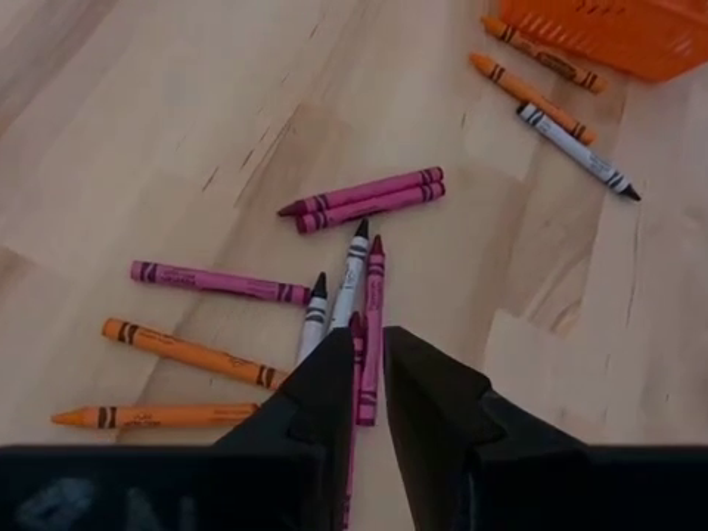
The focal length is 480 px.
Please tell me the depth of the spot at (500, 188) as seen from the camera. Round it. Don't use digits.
Twenty-eight centimetres

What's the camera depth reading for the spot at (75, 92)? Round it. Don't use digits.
Twenty-three centimetres

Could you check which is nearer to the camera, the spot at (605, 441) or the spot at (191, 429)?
The spot at (191, 429)

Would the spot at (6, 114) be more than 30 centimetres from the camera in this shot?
No

